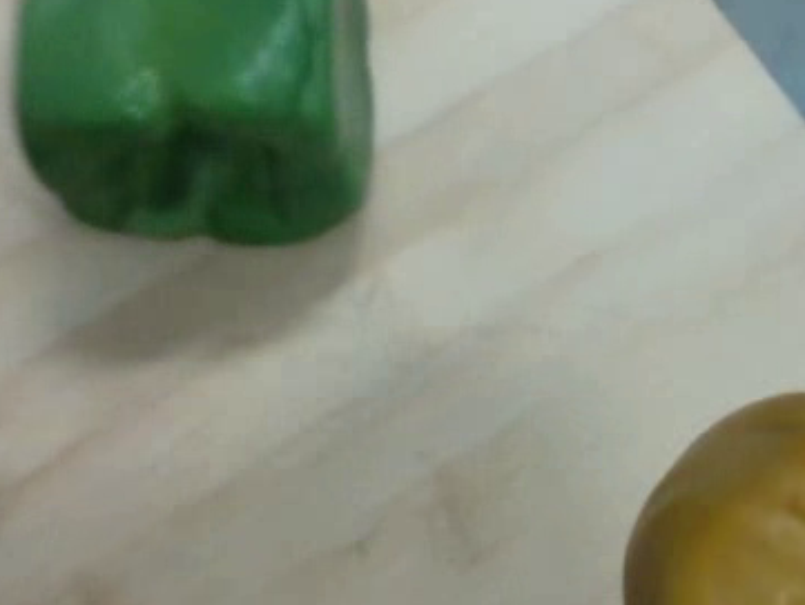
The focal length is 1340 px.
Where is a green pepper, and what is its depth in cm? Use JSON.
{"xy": [197, 88], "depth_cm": 26.6}
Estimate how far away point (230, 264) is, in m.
0.317
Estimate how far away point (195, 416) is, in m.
0.307
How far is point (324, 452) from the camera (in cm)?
30.7
